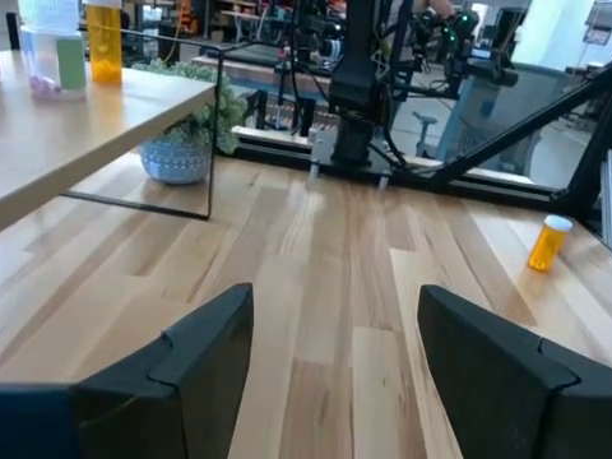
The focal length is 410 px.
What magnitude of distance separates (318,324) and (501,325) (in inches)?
10.24

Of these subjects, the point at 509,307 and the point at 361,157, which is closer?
the point at 509,307

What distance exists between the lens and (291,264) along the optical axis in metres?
0.405

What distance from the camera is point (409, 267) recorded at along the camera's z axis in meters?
0.438

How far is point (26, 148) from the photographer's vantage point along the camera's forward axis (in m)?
0.189

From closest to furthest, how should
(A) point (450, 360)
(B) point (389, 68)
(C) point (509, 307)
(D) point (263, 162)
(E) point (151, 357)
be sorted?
(E) point (151, 357)
(A) point (450, 360)
(C) point (509, 307)
(B) point (389, 68)
(D) point (263, 162)

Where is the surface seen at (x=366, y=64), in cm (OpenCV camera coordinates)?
(8.6, -23.5, 59.0)

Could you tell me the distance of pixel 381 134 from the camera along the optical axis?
65.1 cm

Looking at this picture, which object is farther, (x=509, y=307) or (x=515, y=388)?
(x=509, y=307)

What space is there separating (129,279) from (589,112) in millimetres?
643

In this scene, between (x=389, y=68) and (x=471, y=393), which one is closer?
(x=471, y=393)

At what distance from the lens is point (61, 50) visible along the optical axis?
254 millimetres

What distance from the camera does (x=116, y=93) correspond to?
0.986ft

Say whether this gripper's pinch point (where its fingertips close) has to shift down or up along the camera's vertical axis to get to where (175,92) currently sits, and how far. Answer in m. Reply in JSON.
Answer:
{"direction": "up", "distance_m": 0.132}

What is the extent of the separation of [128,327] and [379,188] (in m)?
0.434

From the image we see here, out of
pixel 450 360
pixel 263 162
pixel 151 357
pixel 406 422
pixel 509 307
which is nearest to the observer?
pixel 151 357

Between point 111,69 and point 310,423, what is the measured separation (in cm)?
30.5

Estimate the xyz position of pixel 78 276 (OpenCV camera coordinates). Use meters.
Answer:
(-0.188, 0.038, 0.339)

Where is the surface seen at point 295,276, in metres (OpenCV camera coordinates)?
(-0.010, 0.044, 0.390)

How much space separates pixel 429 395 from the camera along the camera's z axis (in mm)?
283

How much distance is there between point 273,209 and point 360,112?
0.727 ft

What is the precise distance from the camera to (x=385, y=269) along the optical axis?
425 mm

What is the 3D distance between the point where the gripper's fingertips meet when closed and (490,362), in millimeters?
42

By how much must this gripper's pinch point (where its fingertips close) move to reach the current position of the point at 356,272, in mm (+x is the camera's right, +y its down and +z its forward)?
(40, 23, 302)

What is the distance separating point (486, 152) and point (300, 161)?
11.18 inches

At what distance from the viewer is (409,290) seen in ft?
1.305

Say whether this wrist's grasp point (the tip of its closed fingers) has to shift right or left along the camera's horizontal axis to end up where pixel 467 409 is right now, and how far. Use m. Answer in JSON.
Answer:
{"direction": "right", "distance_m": 0.022}
